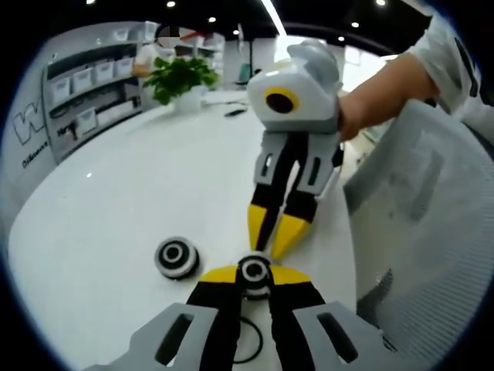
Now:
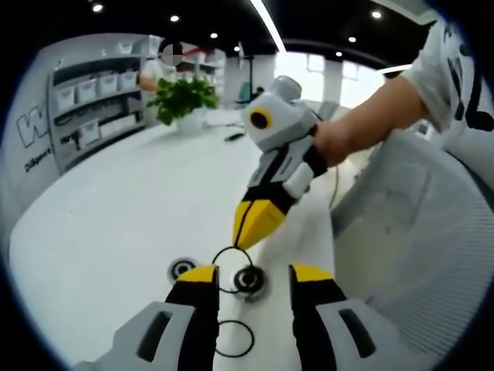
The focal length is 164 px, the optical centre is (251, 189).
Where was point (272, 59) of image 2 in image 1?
[272, 42]
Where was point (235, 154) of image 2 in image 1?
[236, 130]
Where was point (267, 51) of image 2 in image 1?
[267, 34]
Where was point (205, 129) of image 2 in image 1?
[204, 107]
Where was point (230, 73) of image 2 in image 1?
[229, 55]
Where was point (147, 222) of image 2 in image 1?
[137, 201]
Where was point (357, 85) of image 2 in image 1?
[360, 70]
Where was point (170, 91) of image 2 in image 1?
[167, 70]
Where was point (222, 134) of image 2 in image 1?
[222, 111]
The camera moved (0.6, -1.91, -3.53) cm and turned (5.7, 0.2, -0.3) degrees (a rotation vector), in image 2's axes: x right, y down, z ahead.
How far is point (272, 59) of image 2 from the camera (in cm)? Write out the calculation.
Same point in image 1: (272, 42)
Lens distortion: too large to triangulate
Estimated depth ~ 382.1 cm
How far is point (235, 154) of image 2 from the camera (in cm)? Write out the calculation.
Same point in image 1: (236, 130)
Lens distortion: small
Without the rotation = (236, 130) rotated by (-5.7, -0.2, 0.3) degrees = (236, 148)
Parallax in y = 148 - 154 = -6 px, too small to triangulate
Estimated depth ~ 49.6 cm
